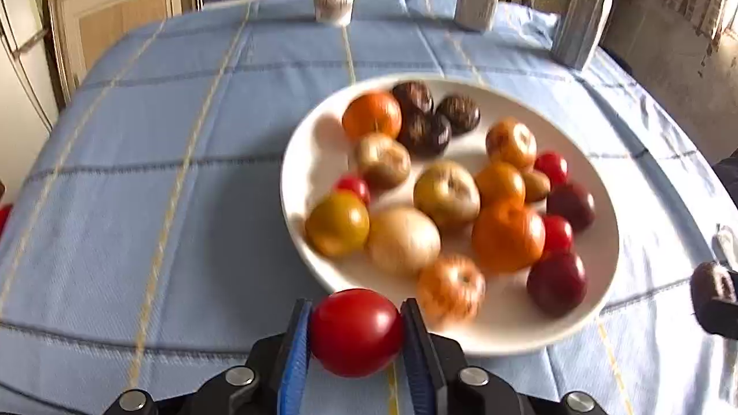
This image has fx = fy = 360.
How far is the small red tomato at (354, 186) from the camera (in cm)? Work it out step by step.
Physical span ≈ 2.3 cm
Opposite edges: (338, 179), (370, 194)
Apparent span = sqrt((370 - 338)^2 + (194 - 179)^2) = 35 px
Distance from the camera = focal length * physical span / apparent span = 360 * 2.3 / 35 = 23.7 cm
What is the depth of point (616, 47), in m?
1.29
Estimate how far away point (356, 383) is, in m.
0.19
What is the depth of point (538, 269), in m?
0.19
